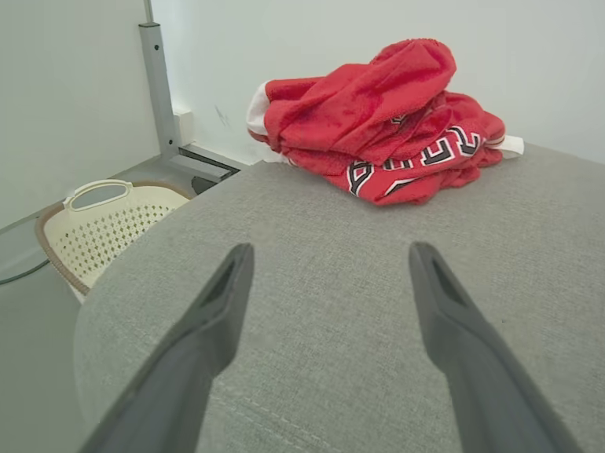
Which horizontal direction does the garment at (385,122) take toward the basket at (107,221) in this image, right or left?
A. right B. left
B
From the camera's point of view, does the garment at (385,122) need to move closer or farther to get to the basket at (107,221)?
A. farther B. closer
A
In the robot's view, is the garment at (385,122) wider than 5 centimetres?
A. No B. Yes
B
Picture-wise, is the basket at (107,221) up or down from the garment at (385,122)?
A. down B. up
A
